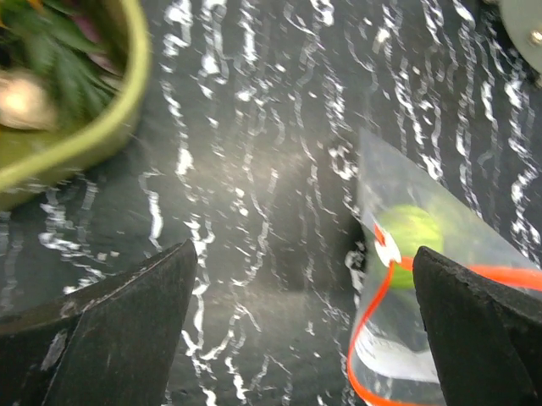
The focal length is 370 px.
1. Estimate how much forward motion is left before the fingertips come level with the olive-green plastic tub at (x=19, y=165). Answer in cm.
6.5
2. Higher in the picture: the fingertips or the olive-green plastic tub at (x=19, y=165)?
the olive-green plastic tub at (x=19, y=165)
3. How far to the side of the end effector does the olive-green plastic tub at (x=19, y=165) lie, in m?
left by 0.161
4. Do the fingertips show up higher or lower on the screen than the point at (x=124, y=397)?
higher
